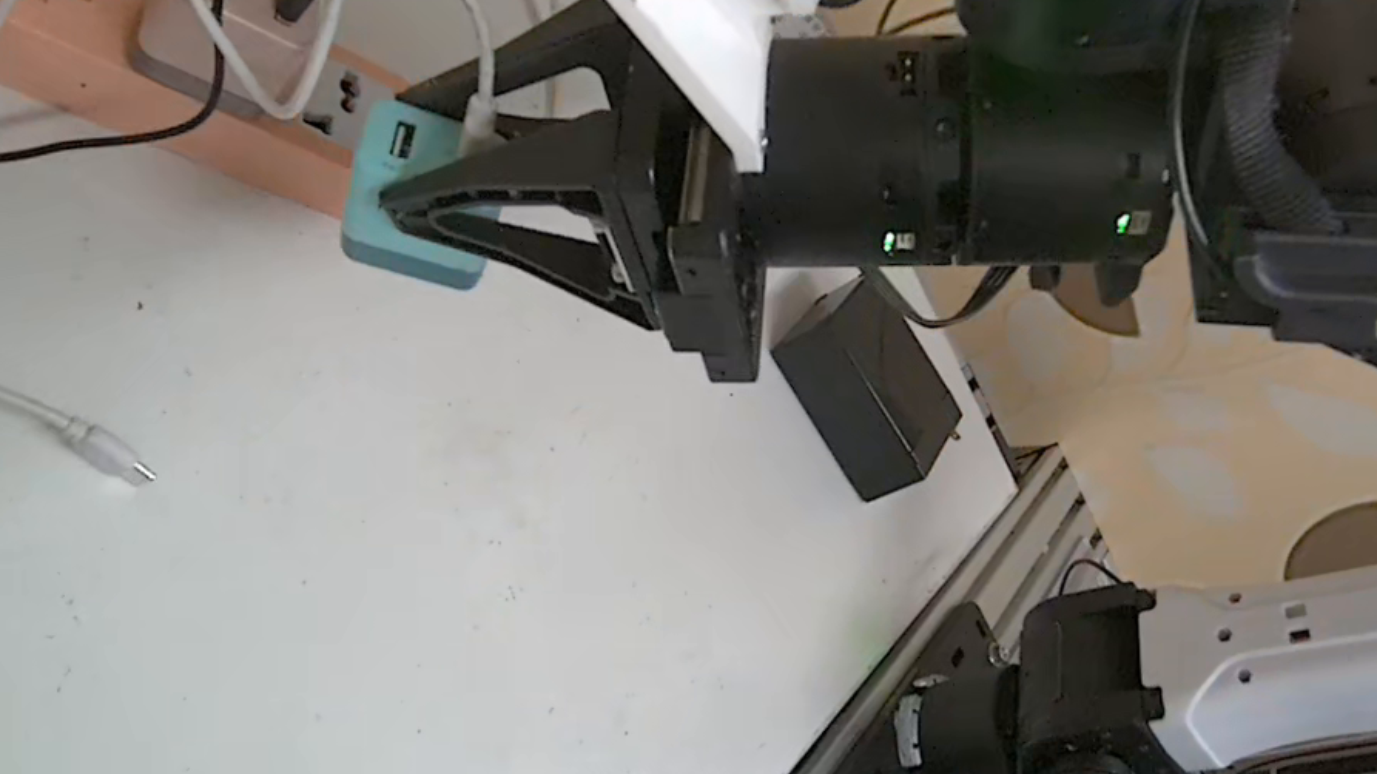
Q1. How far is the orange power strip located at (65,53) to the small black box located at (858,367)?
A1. 359 mm

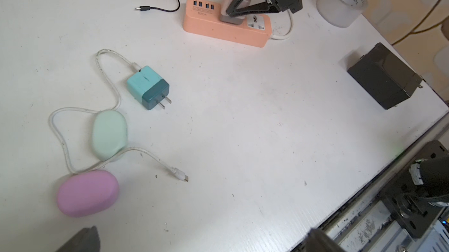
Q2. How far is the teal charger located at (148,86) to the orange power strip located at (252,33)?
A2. 209 mm

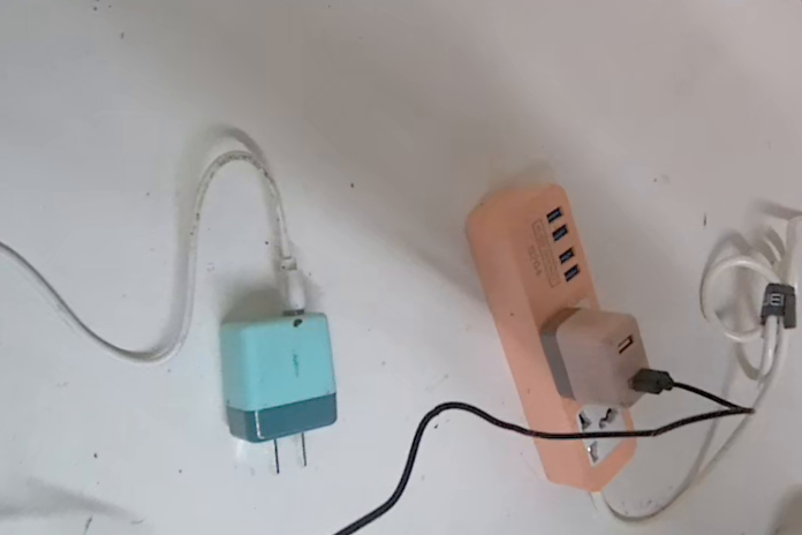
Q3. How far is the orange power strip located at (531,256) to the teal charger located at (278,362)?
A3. 143 mm

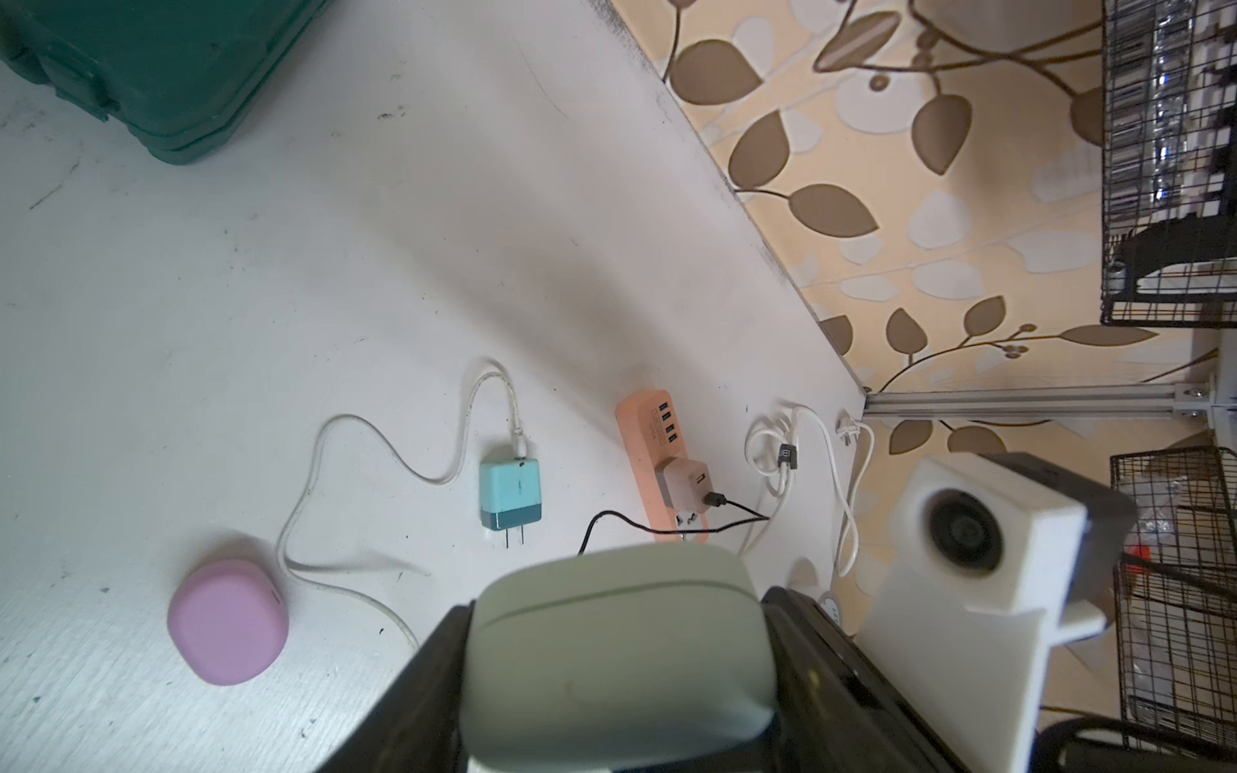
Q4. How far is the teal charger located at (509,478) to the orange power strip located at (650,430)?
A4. 141 mm

